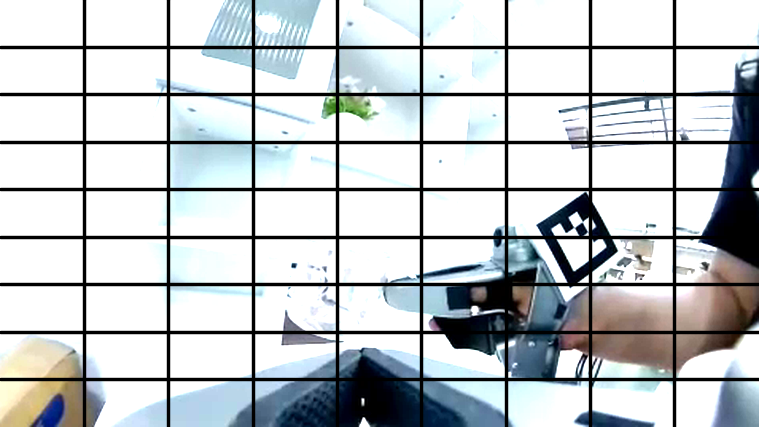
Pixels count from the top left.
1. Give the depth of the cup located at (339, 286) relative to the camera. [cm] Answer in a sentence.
The scene depth at the cup located at (339, 286) is 19 centimetres.
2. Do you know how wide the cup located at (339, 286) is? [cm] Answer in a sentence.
The breadth of the cup located at (339, 286) is about 8 centimetres.
